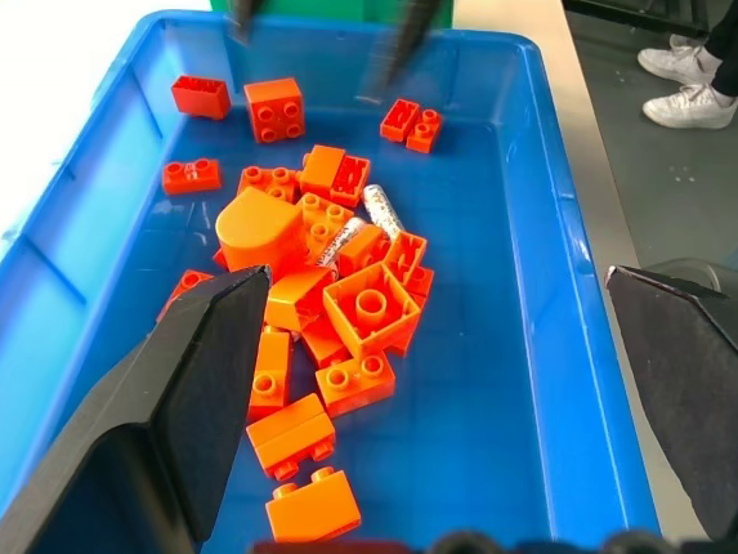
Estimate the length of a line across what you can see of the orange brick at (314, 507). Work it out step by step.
Physical span ~ 2.9 cm
Edges: (270, 525), (352, 493)
Span in pixels = sqrt((352 - 270)**2 + (525 - 493)**2) = 88 px
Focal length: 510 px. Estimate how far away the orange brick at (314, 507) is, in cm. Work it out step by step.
Depth = focal length * physical span / span in pixels = 510 * 2.9 / 88 = 16.8 cm
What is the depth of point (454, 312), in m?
0.243
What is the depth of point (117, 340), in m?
0.222
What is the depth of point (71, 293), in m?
0.212
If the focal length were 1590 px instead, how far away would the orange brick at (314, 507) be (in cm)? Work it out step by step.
Depth = focal length * physical span / span in pixels = 1590 * 2.9 / 88 = 52.4 cm
